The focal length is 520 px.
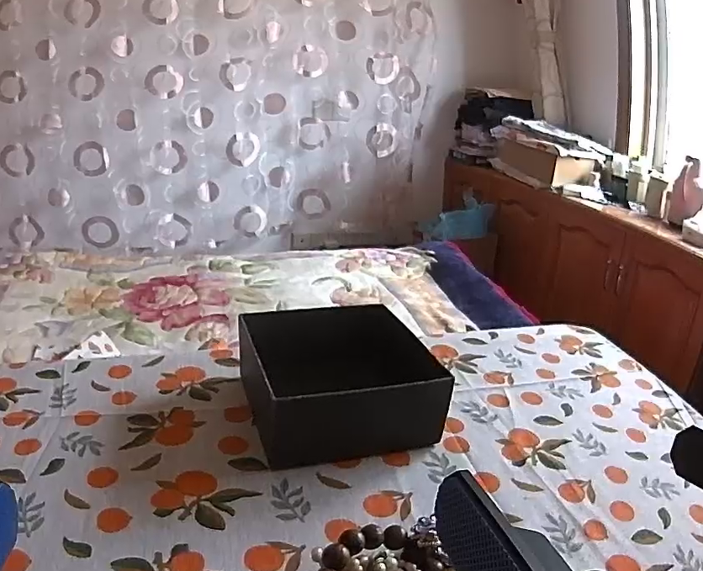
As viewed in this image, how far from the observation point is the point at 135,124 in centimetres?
193.7

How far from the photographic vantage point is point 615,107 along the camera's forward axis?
6.216 feet

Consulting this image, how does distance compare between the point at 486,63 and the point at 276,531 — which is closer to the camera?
the point at 276,531

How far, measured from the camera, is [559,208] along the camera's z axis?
5.825 ft

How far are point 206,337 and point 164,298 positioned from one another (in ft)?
0.76

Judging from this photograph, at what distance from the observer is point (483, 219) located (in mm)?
2113

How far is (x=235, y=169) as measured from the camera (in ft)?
7.07

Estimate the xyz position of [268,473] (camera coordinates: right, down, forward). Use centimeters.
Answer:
(-5.1, 12.3, 32.0)

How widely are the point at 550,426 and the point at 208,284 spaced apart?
1063 millimetres

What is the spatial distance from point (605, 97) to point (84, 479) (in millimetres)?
2297

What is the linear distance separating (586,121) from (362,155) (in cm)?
105.1

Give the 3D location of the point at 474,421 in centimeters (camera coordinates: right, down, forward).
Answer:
(10.2, 10.5, 39.6)

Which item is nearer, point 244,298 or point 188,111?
point 244,298

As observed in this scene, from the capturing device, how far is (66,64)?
174.2cm

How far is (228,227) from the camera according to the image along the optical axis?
223.1 centimetres

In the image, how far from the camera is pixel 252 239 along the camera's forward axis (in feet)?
7.50

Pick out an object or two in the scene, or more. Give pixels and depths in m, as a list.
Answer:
- floral bedspread [186,291]: 1.266 m
